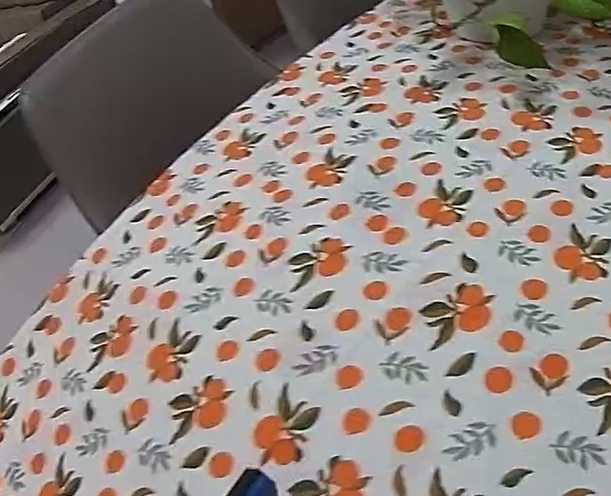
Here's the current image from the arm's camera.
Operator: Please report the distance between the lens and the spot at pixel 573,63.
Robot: 616 mm
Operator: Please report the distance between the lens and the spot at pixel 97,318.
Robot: 549 mm
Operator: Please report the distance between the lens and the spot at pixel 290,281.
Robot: 496 mm
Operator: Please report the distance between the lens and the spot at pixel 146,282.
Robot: 559 mm
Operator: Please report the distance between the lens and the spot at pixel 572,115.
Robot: 547 mm
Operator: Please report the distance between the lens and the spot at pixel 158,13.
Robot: 897 mm
